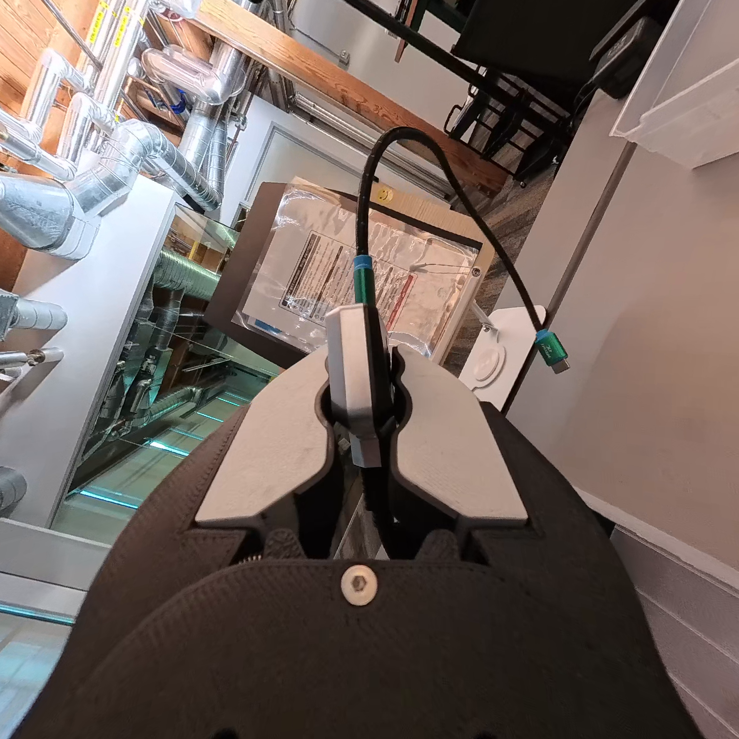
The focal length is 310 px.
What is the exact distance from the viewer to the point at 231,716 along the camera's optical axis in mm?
38

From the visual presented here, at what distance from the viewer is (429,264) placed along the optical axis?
1.454 ft

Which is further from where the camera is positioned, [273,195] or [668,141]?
[273,195]

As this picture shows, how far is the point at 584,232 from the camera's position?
18.44 inches

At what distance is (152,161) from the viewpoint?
94.13 inches

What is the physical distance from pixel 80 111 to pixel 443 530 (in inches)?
120.13

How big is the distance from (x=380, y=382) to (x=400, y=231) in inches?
16.59

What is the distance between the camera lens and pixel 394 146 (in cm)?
419.3

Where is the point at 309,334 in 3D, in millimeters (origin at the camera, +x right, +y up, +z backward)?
(-93, 54, -477)

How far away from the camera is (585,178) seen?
0.519 metres

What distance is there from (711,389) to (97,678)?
0.377m

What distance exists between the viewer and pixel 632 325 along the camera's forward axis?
0.336 meters

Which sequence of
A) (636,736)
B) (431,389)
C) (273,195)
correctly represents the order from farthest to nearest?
(273,195) > (431,389) > (636,736)

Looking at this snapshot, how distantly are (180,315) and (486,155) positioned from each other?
398.1cm

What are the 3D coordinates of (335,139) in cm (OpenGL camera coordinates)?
(-45.8, 309.5, -416.6)

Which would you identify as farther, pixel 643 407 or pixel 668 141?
pixel 668 141

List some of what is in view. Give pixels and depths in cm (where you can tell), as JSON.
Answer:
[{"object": "clear plastic bin", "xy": [696, 100]}, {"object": "white table", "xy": [639, 360], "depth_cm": 31.4}, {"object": "silver-and-black HDMI switch", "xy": [351, 360], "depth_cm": 9.1}, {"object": "plastic-sleeved sheet", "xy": [327, 270], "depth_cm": 47.3}]

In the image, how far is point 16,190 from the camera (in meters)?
1.743
